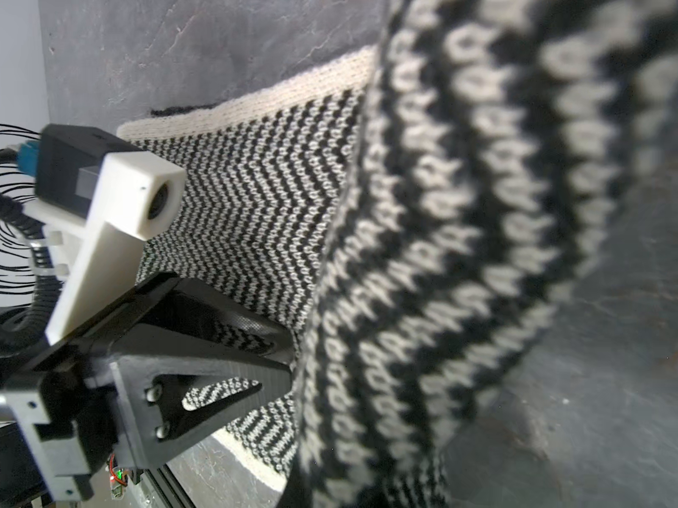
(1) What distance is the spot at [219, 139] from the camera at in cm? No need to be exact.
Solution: ~19 cm
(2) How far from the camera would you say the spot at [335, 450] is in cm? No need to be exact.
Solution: ~7 cm
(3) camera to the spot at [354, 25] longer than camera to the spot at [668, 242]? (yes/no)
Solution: yes
